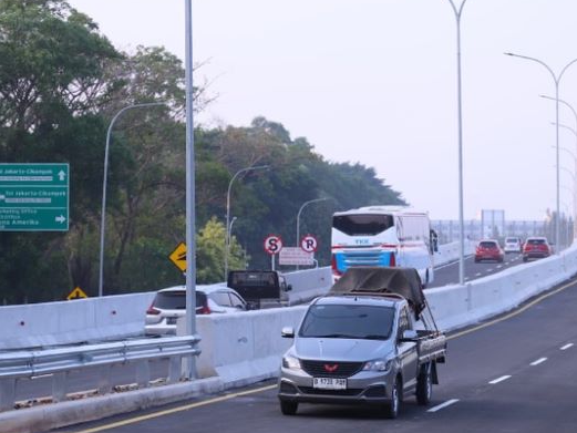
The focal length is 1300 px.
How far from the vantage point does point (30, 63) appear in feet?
179

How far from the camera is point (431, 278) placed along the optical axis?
57.0m

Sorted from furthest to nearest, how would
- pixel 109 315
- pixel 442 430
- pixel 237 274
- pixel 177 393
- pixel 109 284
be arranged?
pixel 109 284, pixel 237 274, pixel 109 315, pixel 177 393, pixel 442 430

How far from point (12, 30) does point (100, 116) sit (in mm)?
5579

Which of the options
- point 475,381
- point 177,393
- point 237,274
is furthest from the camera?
point 237,274

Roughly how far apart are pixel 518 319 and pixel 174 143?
3312 cm

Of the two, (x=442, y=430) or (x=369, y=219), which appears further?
(x=369, y=219)

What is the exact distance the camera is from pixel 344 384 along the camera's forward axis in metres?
18.4

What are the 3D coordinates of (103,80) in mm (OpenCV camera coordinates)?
(-9043, -6663, 64078)

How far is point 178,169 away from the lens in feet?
243

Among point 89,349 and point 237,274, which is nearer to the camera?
point 89,349

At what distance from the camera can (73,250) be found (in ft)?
233

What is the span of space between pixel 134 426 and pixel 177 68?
5709 cm

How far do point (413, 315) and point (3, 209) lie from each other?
2148 centimetres

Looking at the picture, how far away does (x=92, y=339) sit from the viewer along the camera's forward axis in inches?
1447

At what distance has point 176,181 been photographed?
7401cm

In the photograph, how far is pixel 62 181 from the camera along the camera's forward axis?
41995 millimetres

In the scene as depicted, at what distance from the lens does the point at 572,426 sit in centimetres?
1793

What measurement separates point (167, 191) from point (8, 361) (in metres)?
59.6

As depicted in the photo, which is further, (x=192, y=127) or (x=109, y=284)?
(x=109, y=284)

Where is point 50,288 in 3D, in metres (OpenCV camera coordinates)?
(-10.88, 3.29, 59.95)

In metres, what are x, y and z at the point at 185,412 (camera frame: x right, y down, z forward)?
(-1.50, 2.86, 19.08)

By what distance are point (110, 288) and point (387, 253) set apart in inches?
928
